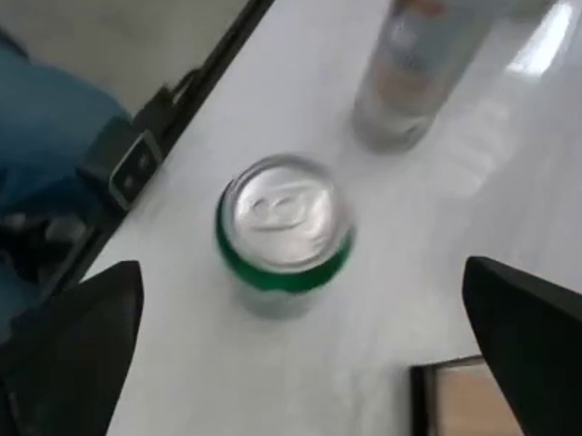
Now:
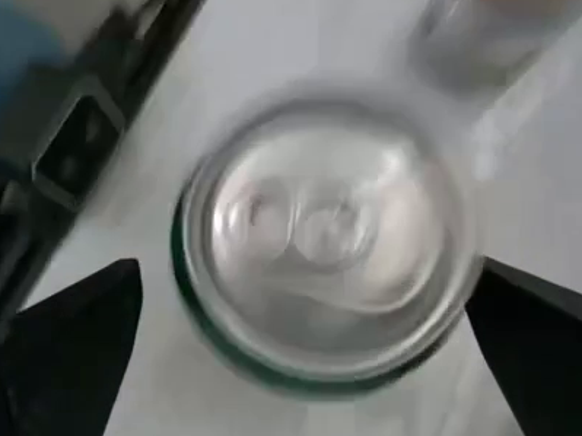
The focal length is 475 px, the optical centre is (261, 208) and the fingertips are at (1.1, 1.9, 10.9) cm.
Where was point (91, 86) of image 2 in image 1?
[145, 134]
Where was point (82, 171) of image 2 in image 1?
[135, 185]
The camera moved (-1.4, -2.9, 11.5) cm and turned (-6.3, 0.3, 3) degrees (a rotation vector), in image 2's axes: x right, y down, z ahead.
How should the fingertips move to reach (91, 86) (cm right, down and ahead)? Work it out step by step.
In image 1: (145, 134)
Lens distortion: small
Without the rotation = (145, 134) rotated by (6.3, -0.3, -3) degrees = (134, 86)
Shift in x = 134 - 91 = 43 px
Pixels from centre = 134 - 261 = -127 px
Depth = (focal length * move right - pixels from centre * move ahead) / shift = (475 * (-1.4) - (-127) * 11.5) / 43 = (-665 - (-1460.5)) / 43 = 795.5 / 43 = 18.5 cm
Right of the camera = (x - centre x) * depth / focal length = (91 - 261) * 18.5 / 475 = -6.6 cm
Down from the camera = (y - centre y) * depth / focal length = (86 - 208) * 18.5 / 475 = -4.8 cm
Offset = (right, down, depth) - fingertips = (-6.6, -4.8, 18.5) - (1.1, 1.9, 10.9) = (-7.7, -6.7, 7.6) cm
Between the fingers? no
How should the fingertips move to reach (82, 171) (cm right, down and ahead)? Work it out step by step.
In image 1: (135, 185)
Lens distortion: small
Without the rotation = (135, 185) rotated by (6.3, -0.3, -3) degrees = (129, 139)
Shift in x = 129 - 82 = 47 px
Pixels from centre = 129 - 261 = -132 px
Depth = (focal length * move right - pixels from centre * move ahead) / shift = (475 * (-1.4) - (-132) * 11.5) / 47 = (-665 - (-1518)) / 47 = 853 / 47 = 18.1 cm
Right of the camera = (x - centre x) * depth / focal length = (82 - 261) * 18.1 / 475 = -6.8 cm
Down from the camera = (y - centre y) * depth / focal length = (171 - 208) * 18.1 / 475 = -1.4 cm
Offset = (right, down, depth) - fingertips = (-6.8, -1.4, 18.1) - (1.1, 1.9, 10.9) = (-7.9, -3.3, 7.2) cm
Between the fingers? no
